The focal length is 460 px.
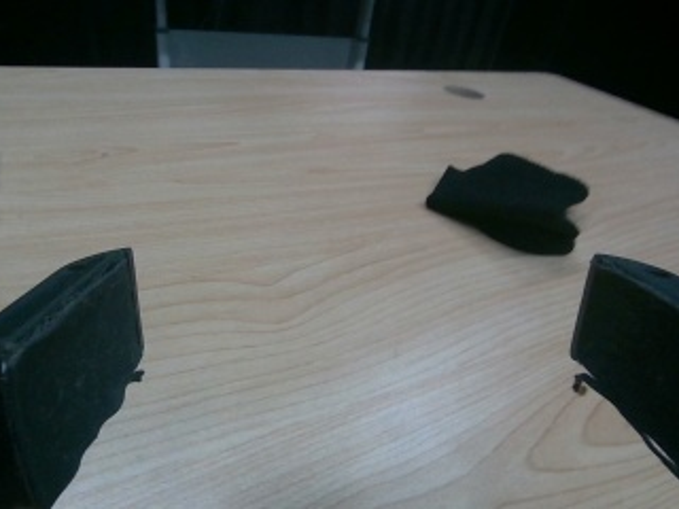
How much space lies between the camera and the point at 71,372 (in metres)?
0.07

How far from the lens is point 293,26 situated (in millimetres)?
1522

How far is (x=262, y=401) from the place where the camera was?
165 mm

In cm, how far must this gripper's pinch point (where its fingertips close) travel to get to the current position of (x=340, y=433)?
7.2

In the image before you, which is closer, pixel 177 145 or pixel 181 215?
pixel 181 215

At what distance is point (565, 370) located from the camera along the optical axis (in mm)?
205

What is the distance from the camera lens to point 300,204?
0.29 meters

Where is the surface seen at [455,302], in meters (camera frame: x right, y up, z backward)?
(0.057, -0.024, -0.231)

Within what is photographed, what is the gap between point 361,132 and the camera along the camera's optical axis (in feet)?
1.32

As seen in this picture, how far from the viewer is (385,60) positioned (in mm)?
1694

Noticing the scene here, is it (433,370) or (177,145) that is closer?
(433,370)

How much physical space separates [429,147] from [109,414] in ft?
1.19

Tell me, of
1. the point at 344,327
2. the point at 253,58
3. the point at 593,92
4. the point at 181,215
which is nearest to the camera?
the point at 344,327

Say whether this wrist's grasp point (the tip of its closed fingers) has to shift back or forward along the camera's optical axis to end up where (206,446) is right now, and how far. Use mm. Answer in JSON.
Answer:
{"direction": "forward", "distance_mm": 35}

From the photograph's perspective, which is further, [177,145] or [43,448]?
[177,145]

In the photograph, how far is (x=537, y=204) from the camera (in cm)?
27.0

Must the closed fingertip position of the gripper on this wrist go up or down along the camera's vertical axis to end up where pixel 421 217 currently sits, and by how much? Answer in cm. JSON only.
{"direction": "up", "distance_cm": 3.1}

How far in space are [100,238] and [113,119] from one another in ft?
0.55

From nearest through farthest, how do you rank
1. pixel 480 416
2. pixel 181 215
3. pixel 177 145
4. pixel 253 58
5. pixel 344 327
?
pixel 480 416 → pixel 344 327 → pixel 181 215 → pixel 177 145 → pixel 253 58

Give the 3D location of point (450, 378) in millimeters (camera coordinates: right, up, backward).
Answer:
(45, -51, -190)

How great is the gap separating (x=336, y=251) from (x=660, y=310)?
0.600 feet

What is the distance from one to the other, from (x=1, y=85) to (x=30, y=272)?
27.2 cm

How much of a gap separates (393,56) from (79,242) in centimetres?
168.3

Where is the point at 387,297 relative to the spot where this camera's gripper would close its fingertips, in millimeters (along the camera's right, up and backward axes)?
(20, -14, -111)

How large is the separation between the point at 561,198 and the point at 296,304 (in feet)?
0.61

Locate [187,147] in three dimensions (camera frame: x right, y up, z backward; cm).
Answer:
(-11.0, 7.7, -32.7)

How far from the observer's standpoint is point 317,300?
0.22m
